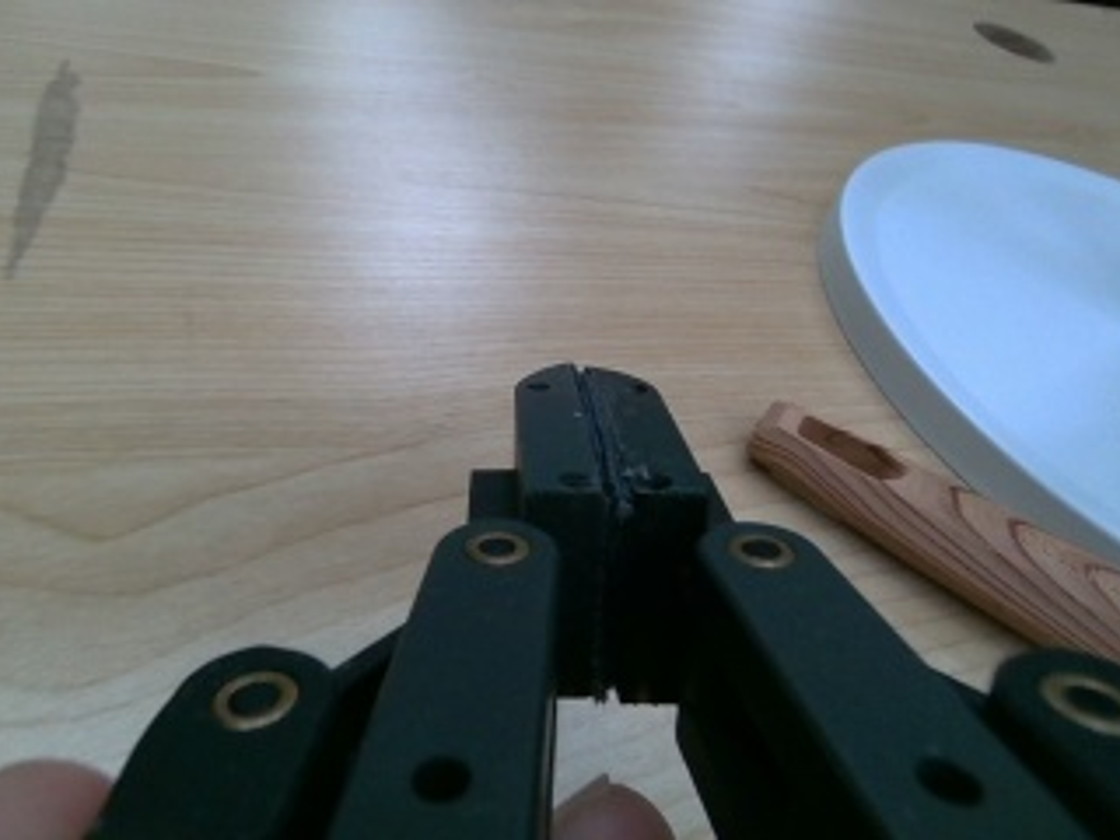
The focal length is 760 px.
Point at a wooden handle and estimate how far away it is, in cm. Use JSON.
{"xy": [1037, 582], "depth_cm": 14.0}
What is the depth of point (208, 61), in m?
0.228
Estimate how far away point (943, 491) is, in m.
0.149
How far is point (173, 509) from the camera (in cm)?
13.0
